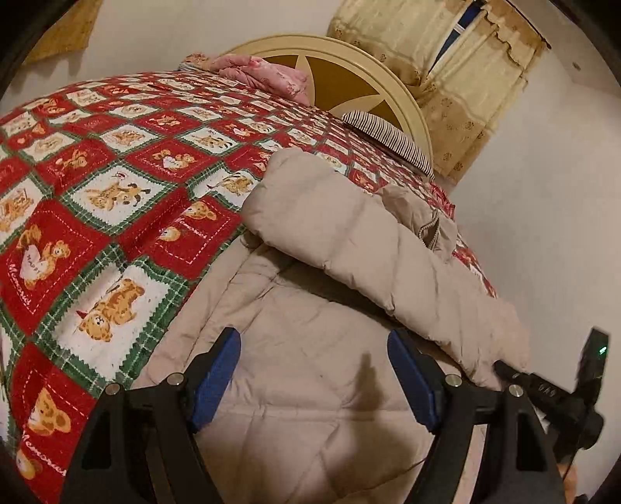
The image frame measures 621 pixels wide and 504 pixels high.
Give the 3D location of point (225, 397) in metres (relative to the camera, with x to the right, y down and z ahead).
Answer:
(-0.043, 0.061, 0.100)

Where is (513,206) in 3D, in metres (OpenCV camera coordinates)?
(1.562, -0.507, 1.377)

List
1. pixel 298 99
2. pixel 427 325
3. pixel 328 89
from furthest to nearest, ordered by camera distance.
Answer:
pixel 328 89 > pixel 298 99 > pixel 427 325

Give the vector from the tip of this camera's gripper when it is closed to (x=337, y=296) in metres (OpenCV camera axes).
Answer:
(0.017, -0.016, 0.047)

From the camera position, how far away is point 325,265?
153 millimetres

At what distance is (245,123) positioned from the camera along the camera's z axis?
1.348ft

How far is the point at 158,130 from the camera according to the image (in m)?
0.249

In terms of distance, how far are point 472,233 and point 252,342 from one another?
2190 mm

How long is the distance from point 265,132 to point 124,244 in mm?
383

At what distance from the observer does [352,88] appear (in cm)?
122.1

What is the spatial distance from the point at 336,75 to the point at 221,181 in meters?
1.494

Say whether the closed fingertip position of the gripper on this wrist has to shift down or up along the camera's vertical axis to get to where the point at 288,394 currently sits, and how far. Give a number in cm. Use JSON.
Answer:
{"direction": "down", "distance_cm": 2.8}

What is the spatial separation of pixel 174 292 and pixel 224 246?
60mm

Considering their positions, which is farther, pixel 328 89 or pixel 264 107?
pixel 328 89

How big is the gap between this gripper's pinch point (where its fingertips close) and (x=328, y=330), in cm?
2.3

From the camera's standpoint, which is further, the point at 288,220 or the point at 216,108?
the point at 216,108

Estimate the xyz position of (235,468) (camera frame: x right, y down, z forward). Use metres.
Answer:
(-0.035, 0.087, 0.076)

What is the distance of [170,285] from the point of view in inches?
5.37

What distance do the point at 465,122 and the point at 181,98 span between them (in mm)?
1762

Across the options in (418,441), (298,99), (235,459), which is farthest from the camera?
(298,99)

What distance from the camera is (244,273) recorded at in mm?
151

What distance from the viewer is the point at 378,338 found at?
0.169 m

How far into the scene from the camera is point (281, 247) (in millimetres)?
152

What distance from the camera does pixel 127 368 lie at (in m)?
0.089

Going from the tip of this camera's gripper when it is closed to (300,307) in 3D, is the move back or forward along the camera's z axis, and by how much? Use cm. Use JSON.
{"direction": "forward", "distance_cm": 2.4}

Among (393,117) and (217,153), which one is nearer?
(217,153)

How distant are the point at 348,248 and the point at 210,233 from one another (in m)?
0.110
